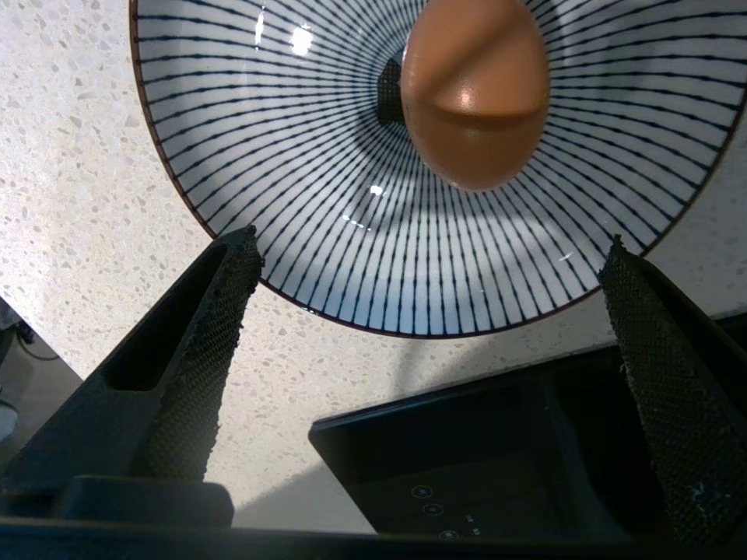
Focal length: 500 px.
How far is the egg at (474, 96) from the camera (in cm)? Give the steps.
Physical size ≈ 4.1 cm
Edge pixels: (401, 96), (548, 96)
Apparent size = 548 - 401 = 147 px
Distance from the camera = focal length * physical size / apparent size = 500 * 4.1 / 147 = 13.9 cm
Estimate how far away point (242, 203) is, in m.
0.19
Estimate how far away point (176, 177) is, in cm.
16.7
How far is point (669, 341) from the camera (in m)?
0.09
